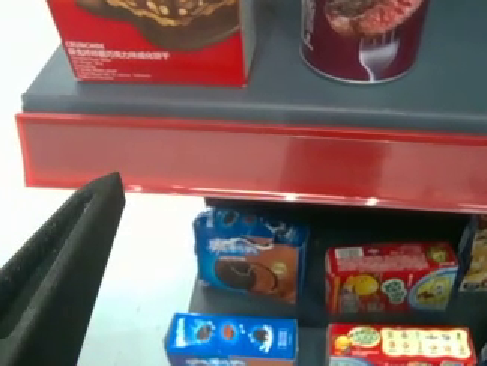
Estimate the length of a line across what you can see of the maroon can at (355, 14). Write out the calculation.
Physical size: about 5.8 cm
Opposite edges: (304, 14), (426, 14)
Size in pixels = 426 - 304 = 122 px
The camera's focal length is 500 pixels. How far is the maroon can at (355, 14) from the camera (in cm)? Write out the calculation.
Distance = focal length * physical size / size in pixels = 500 * 5.8 / 122 = 23.8 cm
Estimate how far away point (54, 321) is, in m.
0.090
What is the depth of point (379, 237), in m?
0.626
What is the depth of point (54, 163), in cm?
25.7
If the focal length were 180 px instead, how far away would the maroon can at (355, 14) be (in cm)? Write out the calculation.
Distance = focal length * physical size / size in pixels = 180 * 5.8 / 122 = 8.6 cm
